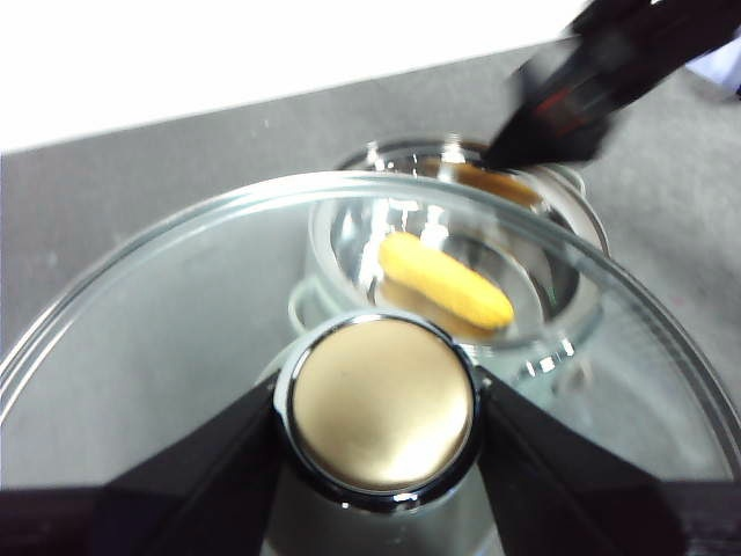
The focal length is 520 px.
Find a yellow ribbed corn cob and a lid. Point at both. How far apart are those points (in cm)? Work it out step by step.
Yellow ribbed corn cob: pixel (420, 266), depth ≈ 41.9 cm
Lid: pixel (174, 327), depth ≈ 46.0 cm
Difference across the image ≈ 21.8 cm
Depth difference = 46.0 - 41.9 = 4.1 cm
Total distance = √(difference across the image² + depth difference²) = √(21.8² + 4.1²) = 22.2 cm
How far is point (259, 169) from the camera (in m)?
0.665
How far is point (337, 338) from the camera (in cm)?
10.9
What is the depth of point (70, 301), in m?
0.169
